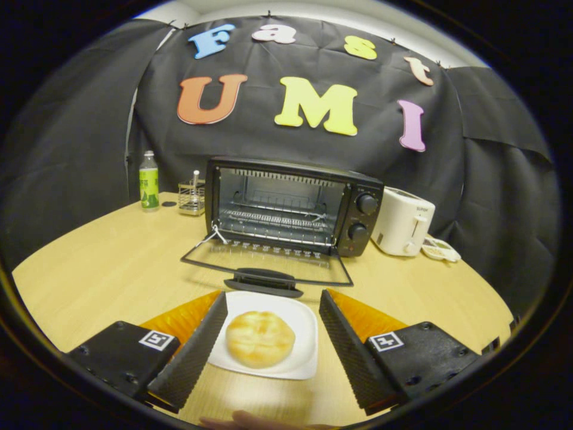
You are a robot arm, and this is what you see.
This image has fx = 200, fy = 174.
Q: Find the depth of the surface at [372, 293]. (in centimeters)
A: 28.2
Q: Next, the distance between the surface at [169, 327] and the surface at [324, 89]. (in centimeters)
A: 94.5
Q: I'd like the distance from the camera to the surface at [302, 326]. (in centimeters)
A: 19.7
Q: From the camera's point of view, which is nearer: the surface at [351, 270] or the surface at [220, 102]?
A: surface at [351, 270]
